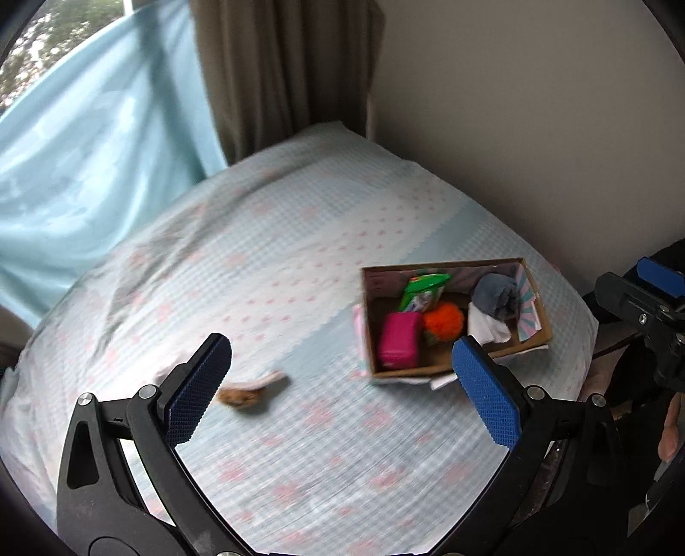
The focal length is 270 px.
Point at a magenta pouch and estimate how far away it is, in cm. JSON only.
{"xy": [399, 345], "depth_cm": 37.0}
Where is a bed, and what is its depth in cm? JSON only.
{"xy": [300, 274], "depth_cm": 53.3}
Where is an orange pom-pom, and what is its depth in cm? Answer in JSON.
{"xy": [445, 322], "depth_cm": 41.1}
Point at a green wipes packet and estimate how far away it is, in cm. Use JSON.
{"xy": [422, 289], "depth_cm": 40.3}
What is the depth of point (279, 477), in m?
0.32
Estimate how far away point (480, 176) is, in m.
0.71
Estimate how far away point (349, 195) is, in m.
0.65
